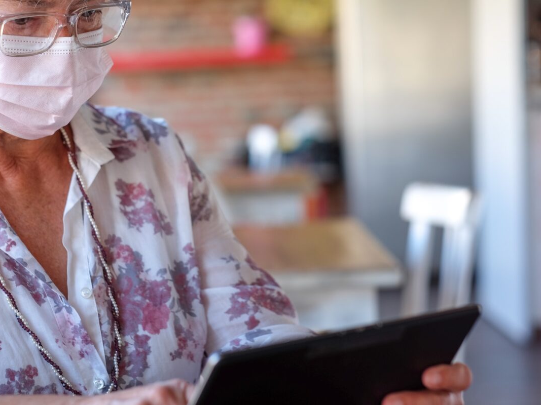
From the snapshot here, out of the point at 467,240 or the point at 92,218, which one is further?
the point at 467,240

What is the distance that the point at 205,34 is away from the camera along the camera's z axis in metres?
5.24

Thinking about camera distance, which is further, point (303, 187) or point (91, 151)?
point (303, 187)

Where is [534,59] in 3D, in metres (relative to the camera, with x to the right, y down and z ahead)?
(1.34, -0.73, 3.81)

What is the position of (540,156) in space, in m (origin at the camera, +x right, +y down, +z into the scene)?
(1.17, -0.20, 3.28)

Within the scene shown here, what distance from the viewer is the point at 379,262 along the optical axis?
1.85 meters

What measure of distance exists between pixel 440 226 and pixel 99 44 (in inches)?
147

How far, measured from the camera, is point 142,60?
201 inches

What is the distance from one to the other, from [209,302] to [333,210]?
436 cm

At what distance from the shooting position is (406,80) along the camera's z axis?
4365 millimetres

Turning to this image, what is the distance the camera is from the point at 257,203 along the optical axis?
369 cm

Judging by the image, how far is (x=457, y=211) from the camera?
2.01 m

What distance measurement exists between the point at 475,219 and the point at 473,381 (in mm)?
1149

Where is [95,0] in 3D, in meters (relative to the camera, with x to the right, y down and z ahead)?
(-0.24, -0.27, 1.01)

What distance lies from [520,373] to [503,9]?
5.24 ft

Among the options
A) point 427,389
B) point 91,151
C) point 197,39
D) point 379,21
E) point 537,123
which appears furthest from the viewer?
point 197,39

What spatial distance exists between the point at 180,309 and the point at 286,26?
4.39 metres

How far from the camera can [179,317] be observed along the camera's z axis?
1.04 m

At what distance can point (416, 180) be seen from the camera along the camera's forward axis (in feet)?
14.6

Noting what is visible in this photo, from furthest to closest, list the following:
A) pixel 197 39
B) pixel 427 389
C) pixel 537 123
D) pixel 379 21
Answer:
pixel 197 39, pixel 379 21, pixel 537 123, pixel 427 389

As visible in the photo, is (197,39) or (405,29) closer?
(405,29)

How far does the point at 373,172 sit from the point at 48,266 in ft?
11.7

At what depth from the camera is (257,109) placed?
5316mm
